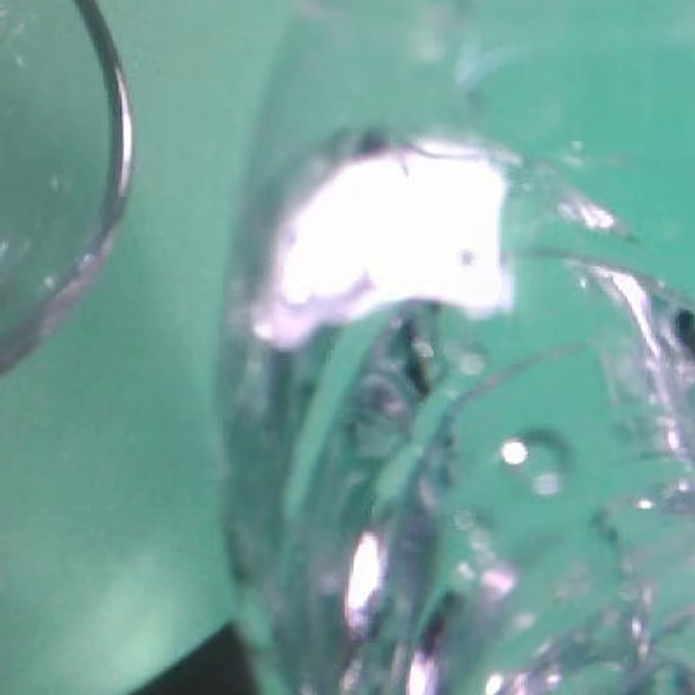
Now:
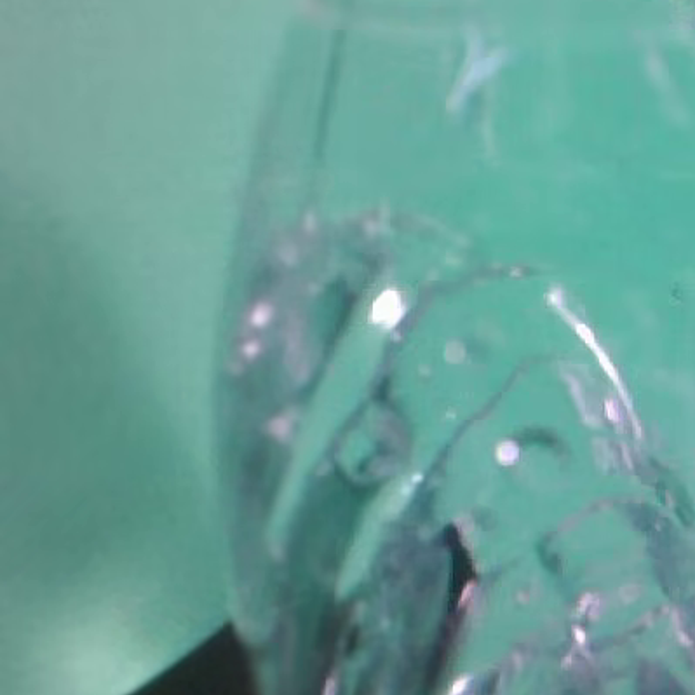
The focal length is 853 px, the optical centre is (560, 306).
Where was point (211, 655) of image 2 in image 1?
on the gripper
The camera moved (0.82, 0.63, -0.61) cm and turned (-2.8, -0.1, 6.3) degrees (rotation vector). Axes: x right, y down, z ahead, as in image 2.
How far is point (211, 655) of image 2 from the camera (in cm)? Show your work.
In image 1: it moves with the camera, so can't triangulate
Estimated depth ≈ 7.9 cm
